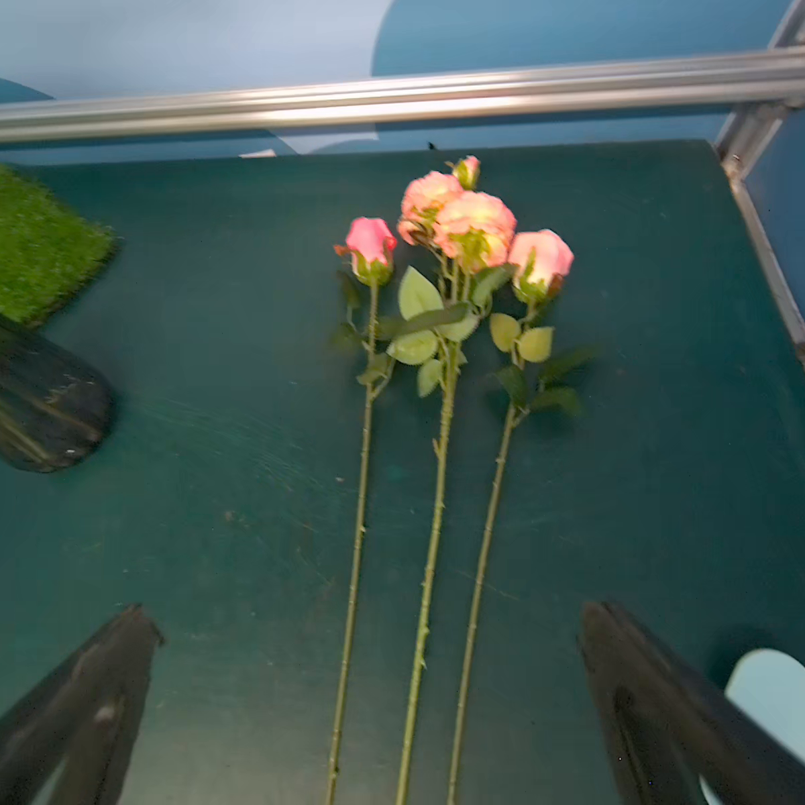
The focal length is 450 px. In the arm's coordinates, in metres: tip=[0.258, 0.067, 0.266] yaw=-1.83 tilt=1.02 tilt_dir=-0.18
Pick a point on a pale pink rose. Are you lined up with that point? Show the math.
Pale pink rose: pixel (473, 222)
Where the gripper would land if lowered vertically: (403, 675)
Gap right in the picture ≈ 0.081 m
Gap up in the picture ≈ 0.331 m
Picture right, in the arm's axes = (cos(yaw), sin(yaw)) = (cos(-1.83), sin(-1.83)) = (-0.256, -0.967)
Picture up, in the arm's axes = (-sin(yaw), cos(yaw)) = (0.967, -0.256)
Move = gap right × picture right + gap up × picture up = 0.081 × (-0.256, -0.967) + 0.331 × (0.967, -0.256) = (0.299, -0.163) m
Target = tip + move = (0.258, 0.067) + (0.299, -0.163) = (0.557, -0.096) m
Length of the move = √(0.299² + (-0.163)²) = 0.341 m
Lined up (within 0.02 m)? 0.341 ≥ 0.02, so no
